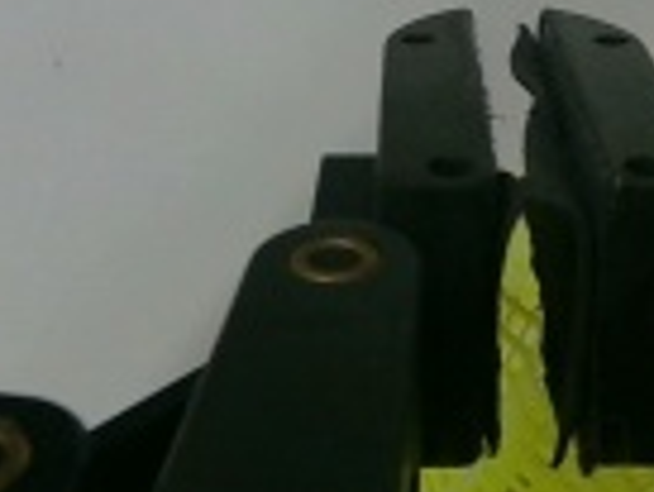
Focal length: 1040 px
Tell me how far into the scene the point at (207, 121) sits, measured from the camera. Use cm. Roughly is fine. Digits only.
18
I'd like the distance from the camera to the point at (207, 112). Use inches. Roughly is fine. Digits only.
7
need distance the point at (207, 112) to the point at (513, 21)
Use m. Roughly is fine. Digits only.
0.05
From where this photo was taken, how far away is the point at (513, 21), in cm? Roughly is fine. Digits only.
16
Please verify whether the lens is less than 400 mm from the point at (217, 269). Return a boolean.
True
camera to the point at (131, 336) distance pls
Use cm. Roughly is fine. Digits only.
18
